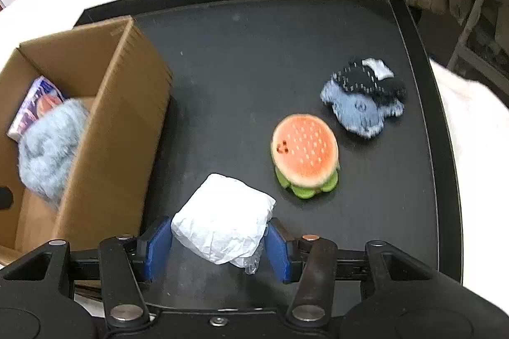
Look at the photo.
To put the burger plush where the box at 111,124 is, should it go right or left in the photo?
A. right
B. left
B
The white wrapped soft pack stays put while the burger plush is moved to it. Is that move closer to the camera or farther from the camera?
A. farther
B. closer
B
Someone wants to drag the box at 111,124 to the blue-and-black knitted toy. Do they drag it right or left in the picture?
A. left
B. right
B
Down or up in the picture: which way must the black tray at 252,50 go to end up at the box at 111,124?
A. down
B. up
A
